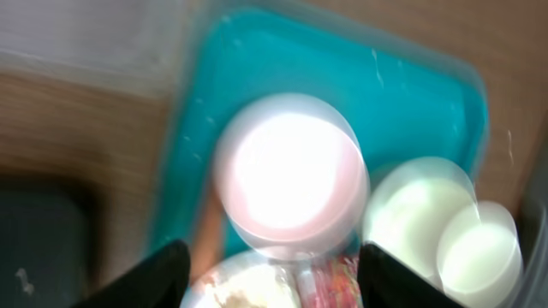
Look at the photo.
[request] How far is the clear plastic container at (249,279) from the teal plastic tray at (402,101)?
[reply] 23.5cm
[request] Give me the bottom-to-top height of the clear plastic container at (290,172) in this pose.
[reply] 5.0cm
